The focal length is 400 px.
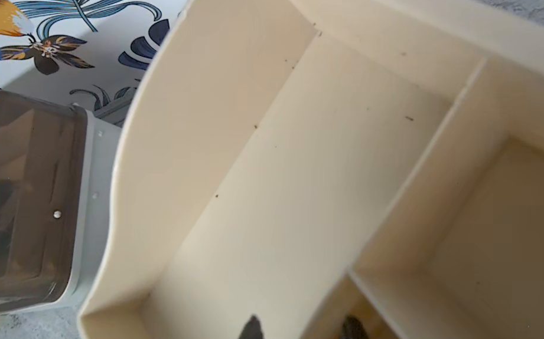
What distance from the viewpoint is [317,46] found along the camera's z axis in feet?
0.575

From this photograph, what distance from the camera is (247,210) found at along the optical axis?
0.183 m

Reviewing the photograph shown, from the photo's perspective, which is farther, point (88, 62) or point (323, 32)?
point (88, 62)

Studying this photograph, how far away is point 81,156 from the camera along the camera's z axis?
43.1 cm

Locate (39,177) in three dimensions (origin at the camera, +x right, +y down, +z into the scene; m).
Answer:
(-0.218, 0.003, 0.401)

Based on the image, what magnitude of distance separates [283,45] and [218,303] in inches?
4.23

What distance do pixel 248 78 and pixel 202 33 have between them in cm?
2.8

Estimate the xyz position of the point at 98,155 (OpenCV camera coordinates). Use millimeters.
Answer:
(-184, -17, 447)

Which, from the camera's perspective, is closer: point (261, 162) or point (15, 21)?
point (261, 162)

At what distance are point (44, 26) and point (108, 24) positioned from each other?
0.256 ft

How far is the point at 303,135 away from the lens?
0.176 meters

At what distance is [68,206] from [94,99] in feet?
1.088

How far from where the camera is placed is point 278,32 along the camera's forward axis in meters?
0.165

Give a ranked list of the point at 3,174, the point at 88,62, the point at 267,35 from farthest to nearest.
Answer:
the point at 88,62, the point at 3,174, the point at 267,35

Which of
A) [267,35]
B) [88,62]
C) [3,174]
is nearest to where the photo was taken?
[267,35]

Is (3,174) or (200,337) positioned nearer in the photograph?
(200,337)

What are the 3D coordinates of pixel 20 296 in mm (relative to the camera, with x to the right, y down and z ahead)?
(-220, 102, 390)

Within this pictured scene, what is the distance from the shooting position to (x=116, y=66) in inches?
23.97

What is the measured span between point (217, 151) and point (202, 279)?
5.3 cm

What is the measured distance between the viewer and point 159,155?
0.542ft

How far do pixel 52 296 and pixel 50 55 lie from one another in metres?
0.331

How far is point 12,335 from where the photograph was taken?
2.212ft

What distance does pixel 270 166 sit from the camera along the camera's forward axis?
18.1 centimetres
